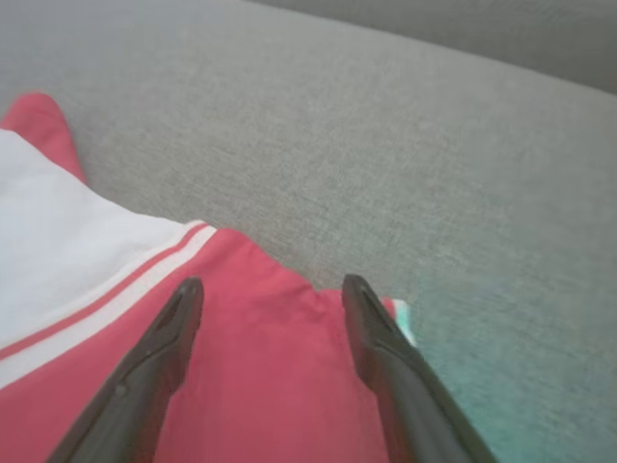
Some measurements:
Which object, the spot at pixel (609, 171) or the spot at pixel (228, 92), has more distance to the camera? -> Between the spot at pixel (609, 171) and the spot at pixel (228, 92), the more distant from the lens is the spot at pixel (228, 92).
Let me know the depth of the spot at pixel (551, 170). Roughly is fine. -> The spot at pixel (551, 170) lies at roughly 0.16 m from the camera.
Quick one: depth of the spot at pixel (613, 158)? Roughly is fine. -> The estimated depth of the spot at pixel (613, 158) from the camera is 0.17 m.
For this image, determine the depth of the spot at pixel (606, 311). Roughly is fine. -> The spot at pixel (606, 311) has a depth from the camera of 0.13 m.
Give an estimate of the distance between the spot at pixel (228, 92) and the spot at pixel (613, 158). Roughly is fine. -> The 3D distance between the spot at pixel (228, 92) and the spot at pixel (613, 158) comes to 0.19 m.
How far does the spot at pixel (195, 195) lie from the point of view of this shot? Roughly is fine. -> Seen from the camera, the spot at pixel (195, 195) lies at a depth of 0.16 m.
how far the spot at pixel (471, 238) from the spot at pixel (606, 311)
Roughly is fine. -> distance from the spot at pixel (471, 238) to the spot at pixel (606, 311) is roughly 0.05 m
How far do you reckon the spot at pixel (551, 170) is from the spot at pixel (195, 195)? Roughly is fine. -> A straight line from the spot at pixel (551, 170) to the spot at pixel (195, 195) would be 0.16 m long.
